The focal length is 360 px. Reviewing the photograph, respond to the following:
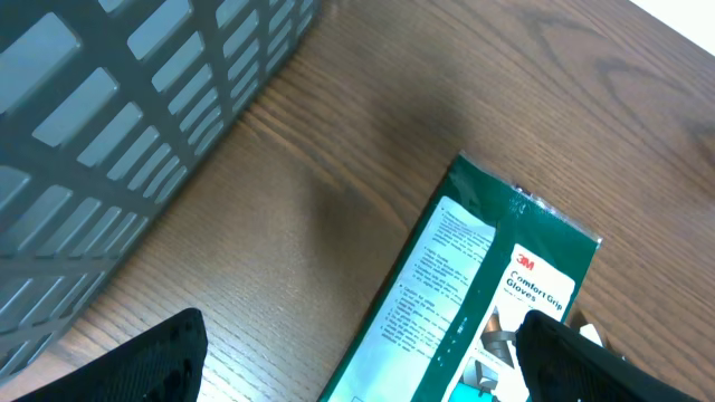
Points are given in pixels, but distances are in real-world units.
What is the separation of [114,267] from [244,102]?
12.9 cm

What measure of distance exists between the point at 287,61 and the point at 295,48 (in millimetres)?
15

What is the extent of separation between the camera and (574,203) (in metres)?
0.318

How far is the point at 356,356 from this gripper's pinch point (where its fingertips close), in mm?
168

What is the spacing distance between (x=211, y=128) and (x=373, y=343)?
0.175 metres

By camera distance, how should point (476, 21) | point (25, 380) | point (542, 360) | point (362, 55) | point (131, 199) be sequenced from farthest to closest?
point (476, 21)
point (362, 55)
point (25, 380)
point (131, 199)
point (542, 360)

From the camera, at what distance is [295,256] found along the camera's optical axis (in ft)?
0.879

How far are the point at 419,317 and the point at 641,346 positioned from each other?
0.200m

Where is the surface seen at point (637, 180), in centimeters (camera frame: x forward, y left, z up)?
(33.5, -25.9, 2.0)

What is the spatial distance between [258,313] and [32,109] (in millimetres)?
193

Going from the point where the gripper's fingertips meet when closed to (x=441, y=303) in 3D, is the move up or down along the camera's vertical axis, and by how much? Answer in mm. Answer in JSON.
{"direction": "down", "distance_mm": 40}

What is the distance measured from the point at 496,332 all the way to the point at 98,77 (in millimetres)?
273

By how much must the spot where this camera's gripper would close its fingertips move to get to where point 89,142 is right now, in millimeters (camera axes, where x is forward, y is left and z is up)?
(23, 88, 53)

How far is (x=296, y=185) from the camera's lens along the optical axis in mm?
280

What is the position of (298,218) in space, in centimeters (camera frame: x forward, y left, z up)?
(27.4, 4.6, -1.2)

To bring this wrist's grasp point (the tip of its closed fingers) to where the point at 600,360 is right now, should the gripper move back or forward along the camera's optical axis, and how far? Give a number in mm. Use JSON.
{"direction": "back", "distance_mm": 29}

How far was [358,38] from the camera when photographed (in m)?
0.318

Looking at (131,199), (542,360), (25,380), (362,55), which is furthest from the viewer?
(362,55)

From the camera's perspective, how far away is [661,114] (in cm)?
35.8

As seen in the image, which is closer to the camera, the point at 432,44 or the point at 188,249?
the point at 188,249

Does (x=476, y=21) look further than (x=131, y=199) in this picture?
Yes

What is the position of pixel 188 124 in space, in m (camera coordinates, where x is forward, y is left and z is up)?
(0.178, 0.084, 0.038)

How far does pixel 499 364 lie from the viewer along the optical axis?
0.856ft

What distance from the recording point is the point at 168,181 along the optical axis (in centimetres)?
20.4

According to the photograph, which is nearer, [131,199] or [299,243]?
[131,199]

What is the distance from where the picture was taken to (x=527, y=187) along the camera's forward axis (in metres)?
0.313

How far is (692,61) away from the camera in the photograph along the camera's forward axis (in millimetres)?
380
